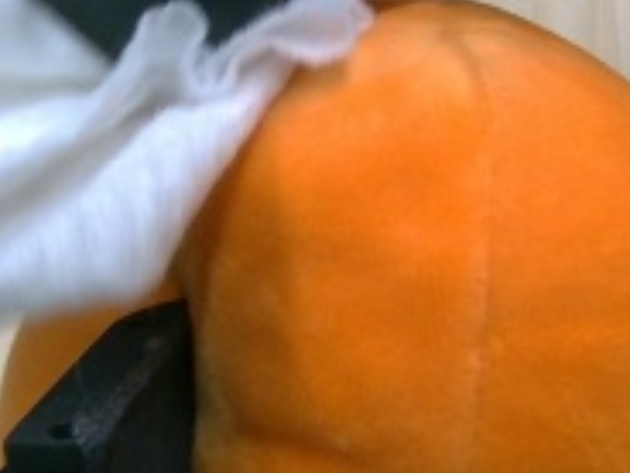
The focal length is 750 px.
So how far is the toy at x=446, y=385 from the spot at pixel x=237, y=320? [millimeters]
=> The direct distance between the toy at x=446, y=385 and the spot at pixel x=237, y=320 works out to 22mm.
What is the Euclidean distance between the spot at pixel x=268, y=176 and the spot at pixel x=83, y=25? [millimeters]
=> Between the spot at pixel x=268, y=176 and the spot at pixel x=83, y=25, the distance is 24mm.
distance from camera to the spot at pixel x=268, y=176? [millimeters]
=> The scene depth at the spot at pixel x=268, y=176 is 85mm.
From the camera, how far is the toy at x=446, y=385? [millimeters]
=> The distance between the lens and the toy at x=446, y=385 is 69mm.
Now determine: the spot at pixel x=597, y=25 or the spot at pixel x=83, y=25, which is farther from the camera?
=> Between the spot at pixel x=597, y=25 and the spot at pixel x=83, y=25, the one lying at greater depth is the spot at pixel x=597, y=25.
